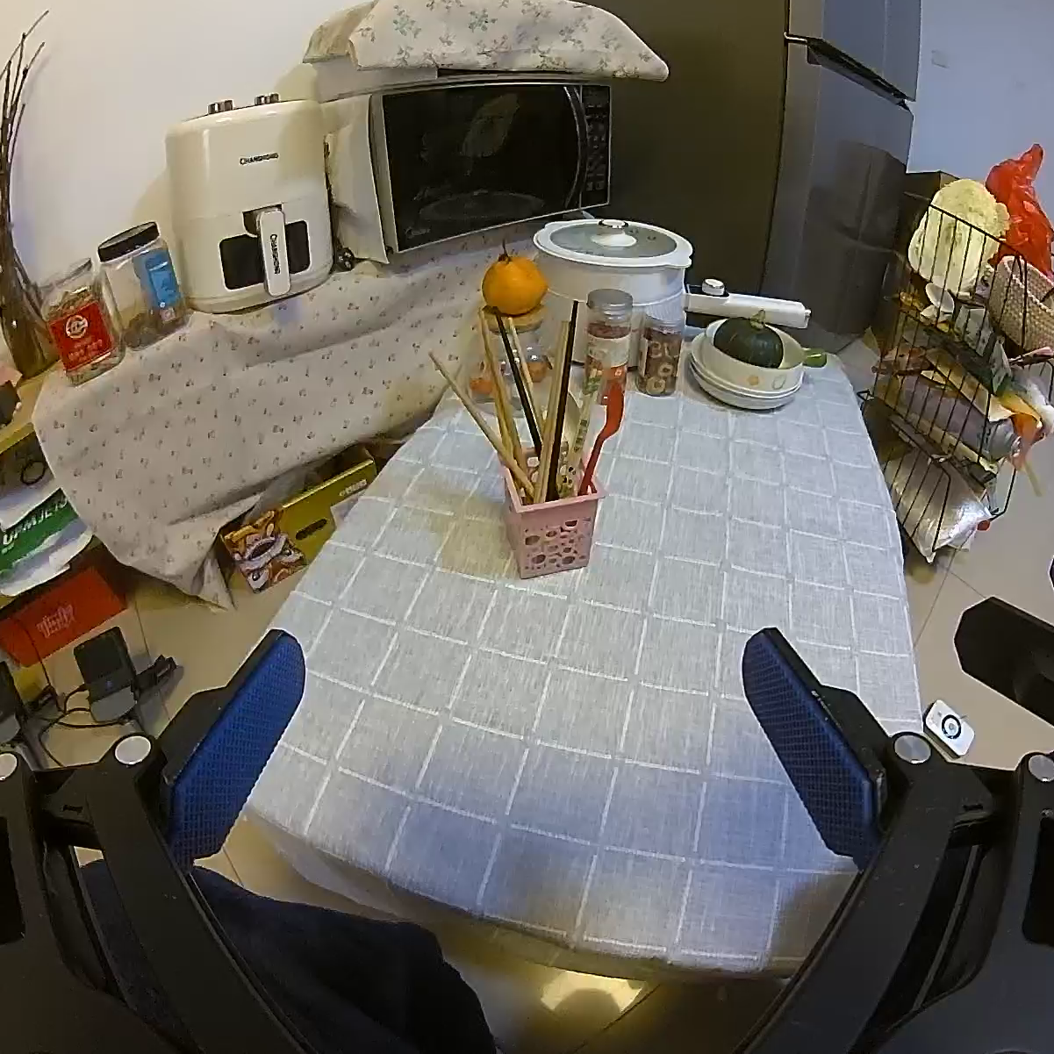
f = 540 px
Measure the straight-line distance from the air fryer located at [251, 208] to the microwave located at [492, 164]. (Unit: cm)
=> 36.1
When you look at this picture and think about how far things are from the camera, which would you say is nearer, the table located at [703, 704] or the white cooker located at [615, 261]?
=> table
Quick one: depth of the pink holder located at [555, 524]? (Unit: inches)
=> 18.3
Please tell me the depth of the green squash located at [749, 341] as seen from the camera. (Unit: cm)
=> 66.3
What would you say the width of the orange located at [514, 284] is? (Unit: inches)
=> 3.2
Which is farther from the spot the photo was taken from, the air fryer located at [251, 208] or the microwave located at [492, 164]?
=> microwave
